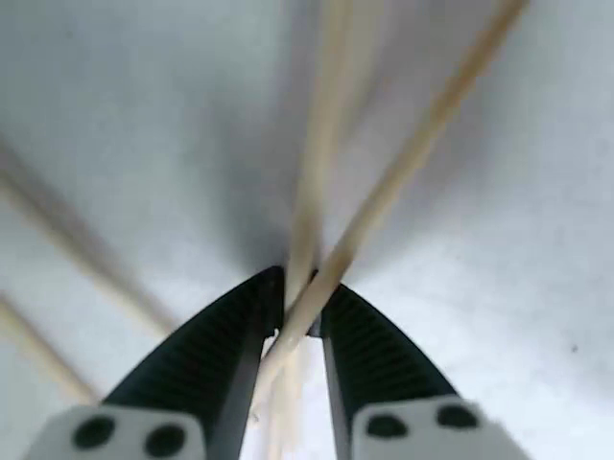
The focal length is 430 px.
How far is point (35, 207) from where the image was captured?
0.11 m

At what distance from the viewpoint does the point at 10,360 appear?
139 millimetres

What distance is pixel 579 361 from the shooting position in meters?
0.13

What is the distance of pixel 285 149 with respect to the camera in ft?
0.35

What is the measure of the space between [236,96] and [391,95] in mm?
36

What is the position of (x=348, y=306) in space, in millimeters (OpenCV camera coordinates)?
(9, 20, 116)

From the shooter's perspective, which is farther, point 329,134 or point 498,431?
point 329,134

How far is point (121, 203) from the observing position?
0.368 feet

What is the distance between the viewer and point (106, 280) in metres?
0.12

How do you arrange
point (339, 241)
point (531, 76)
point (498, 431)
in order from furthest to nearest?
point (339, 241) → point (531, 76) → point (498, 431)

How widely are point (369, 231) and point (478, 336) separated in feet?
0.16

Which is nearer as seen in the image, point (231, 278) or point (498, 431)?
point (498, 431)

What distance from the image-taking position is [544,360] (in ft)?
0.43

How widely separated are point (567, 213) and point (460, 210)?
0.087ft

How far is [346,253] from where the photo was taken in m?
0.12

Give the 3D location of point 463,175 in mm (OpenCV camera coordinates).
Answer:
(36, -13, 107)

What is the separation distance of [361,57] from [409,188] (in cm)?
3.4

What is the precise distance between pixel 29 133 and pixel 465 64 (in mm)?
103

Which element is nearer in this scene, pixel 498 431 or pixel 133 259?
pixel 498 431

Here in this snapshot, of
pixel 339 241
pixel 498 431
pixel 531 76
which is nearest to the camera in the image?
pixel 498 431

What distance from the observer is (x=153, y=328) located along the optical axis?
13.2cm

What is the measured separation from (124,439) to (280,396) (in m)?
0.08

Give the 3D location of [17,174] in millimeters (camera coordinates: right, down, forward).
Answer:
(-75, -14, 109)
